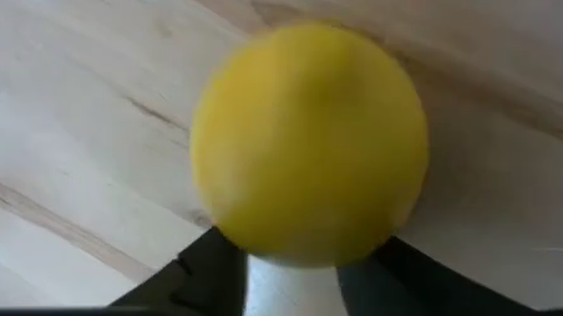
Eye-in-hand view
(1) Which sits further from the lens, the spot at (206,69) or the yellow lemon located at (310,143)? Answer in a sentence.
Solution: Of the yellow lemon located at (310,143) and the spot at (206,69), the more distant from the viewpoint is the spot at (206,69).
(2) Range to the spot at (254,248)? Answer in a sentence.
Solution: The camera sees the spot at (254,248) at a depth of 8.0 centimeters.
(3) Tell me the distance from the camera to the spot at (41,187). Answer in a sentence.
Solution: The spot at (41,187) has a depth from the camera of 14.9 centimeters.
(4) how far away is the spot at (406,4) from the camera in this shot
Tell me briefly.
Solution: The depth of the spot at (406,4) is 8.2 centimeters.
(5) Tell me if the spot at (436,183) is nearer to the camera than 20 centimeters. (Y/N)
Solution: Y
